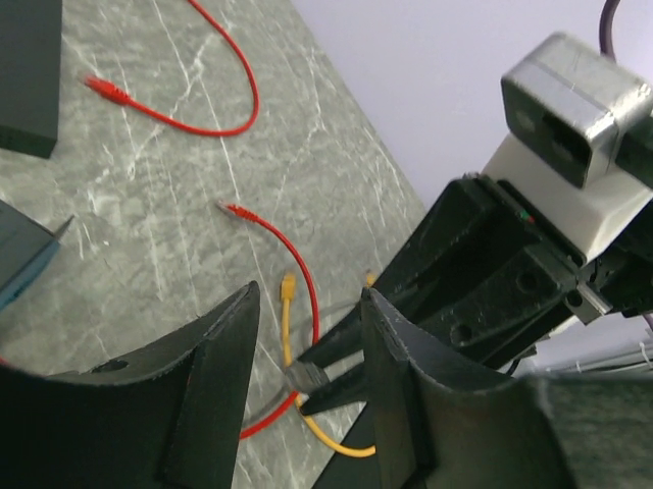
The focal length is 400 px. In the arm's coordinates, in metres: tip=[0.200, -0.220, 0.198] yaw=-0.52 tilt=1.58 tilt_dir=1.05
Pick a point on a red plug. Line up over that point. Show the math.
Red plug: pixel (96, 84)
Where the gripper would land: (119, 409)
Gap right in the picture ≈ -0.114 m
Gap up in the picture ≈ 0.253 m
Picture right, in the arm's axes = (cos(yaw), sin(yaw)) = (cos(-0.52), sin(-0.52)) = (0.868, -0.497)
Picture up, in the arm's axes = (-sin(yaw), cos(yaw)) = (0.497, 0.868)
Move = gap right × picture right + gap up × picture up = -0.114 × (0.868, -0.497) + 0.253 × (0.497, 0.868) = (0.027, 0.276) m
Target = tip + move = (0.200, -0.220) + (0.027, 0.276) = (0.227, 0.056) m
Distance to move = √(0.027² + 0.276²) = 0.277 m
Lined up before moving (within 0.02 m)? 0.277 ≥ 0.02, so no
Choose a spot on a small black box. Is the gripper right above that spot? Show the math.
Small black box: pixel (31, 22)
Where the gripper would land: (119, 409)
Gap right in the picture ≈ -0.168 m
Gap up in the picture ≈ 0.249 m
Picture right, in the arm's axes = (cos(yaw), sin(yaw)) = (cos(-0.52), sin(-0.52)) = (0.868, -0.497)
Picture up, in the arm's axes = (-sin(yaw), cos(yaw)) = (0.497, 0.868)
Move = gap right × picture right + gap up × picture up = -0.168 × (0.868, -0.497) + 0.249 × (0.497, 0.868) = (-0.022, 0.300) m
Target = tip + move = (0.200, -0.220) + (-0.022, 0.300) = (0.178, 0.080) m
Distance to move = √((-0.022)² + 0.300²) = 0.301 m
Lined up (within 0.02 m)? 0.301 ≥ 0.02, so no
